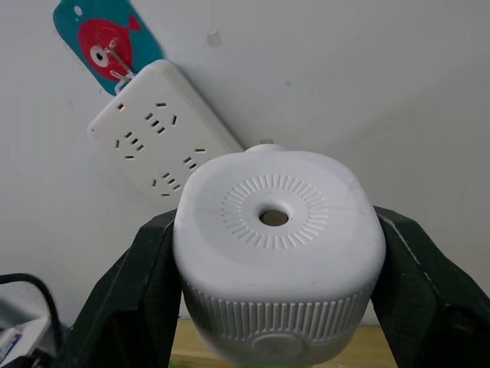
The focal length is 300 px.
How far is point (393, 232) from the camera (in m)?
0.074
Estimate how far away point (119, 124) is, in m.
0.223
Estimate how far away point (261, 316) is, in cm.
6.6
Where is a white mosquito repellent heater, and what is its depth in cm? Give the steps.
Pixel: (279, 239)
Endpoints: (174, 254), (384, 254)
Size in the image = 384 - 174 = 210 px
Actual size ≈ 5.0 cm
Distance from the camera = focal length * actual size / size in the image = 300 * 5.0 / 210 = 7.1 cm
